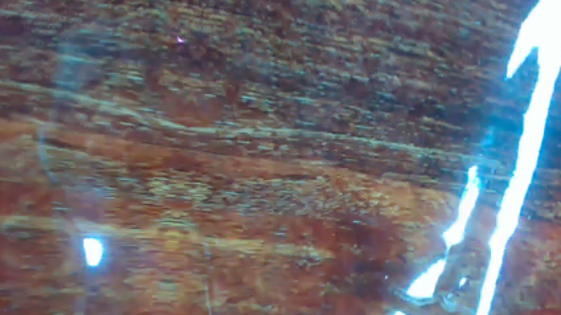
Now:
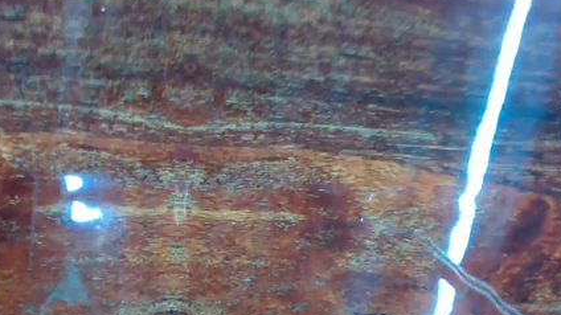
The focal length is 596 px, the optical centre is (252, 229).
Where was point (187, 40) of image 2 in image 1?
[195, 14]
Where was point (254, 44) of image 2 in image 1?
[282, 26]
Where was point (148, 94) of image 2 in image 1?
[141, 80]
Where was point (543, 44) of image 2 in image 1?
out of view
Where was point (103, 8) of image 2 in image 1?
out of view
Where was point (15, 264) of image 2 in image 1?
out of view
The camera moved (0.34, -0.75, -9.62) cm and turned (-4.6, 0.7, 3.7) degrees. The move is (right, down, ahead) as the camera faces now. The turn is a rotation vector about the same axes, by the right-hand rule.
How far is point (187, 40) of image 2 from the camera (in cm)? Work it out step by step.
Same point in image 1: (195, 14)
Lens distortion: small
Corrected for the turn = (195, 14) rotated by (4.6, -0.7, -3.7) degrees = (170, -38)
Parallax in y = -38 - 40 = -78 px
Pixels from centre = -38 - 229 = -267 px
Depth = (focal length * move down - pixels from centre * move ahead) / parallax = (596 * (-0.75) - (-267) * (-9.62)) / (-78) = (-447 - 2568.54) / (-78) = -3015.54 / (-78) = 38.7 cm
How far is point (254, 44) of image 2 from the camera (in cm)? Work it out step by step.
Same point in image 1: (282, 26)
Lens distortion: small
Corrected for the turn = (282, 26) rotated by (4.6, -0.7, -3.7) degrees = (260, -30)
Parallax in y = -30 - 44 = -74 px
Pixels from centre = -30 - 229 = -259 px
Depth = (focal length * move down - pixels from centre * move ahead) / parallax = (596 * (-0.75) - (-259) * (-9.62)) / (-74) = (-447 - 2491.58) / (-74) = -2938.58 / (-74) = 39.7 cm
